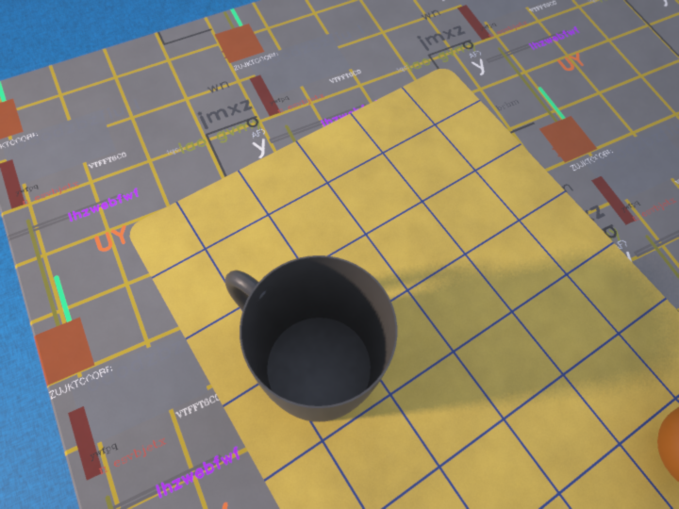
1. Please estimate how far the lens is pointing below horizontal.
approx. 66°
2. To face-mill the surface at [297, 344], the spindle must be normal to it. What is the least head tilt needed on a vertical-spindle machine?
approx. 0°
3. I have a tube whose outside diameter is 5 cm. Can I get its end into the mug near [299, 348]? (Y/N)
Y
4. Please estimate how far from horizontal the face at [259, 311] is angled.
approx. 88°
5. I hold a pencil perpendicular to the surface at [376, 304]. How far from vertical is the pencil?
approx. 88°
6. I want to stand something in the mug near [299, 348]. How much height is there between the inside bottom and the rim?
approx. 9 cm
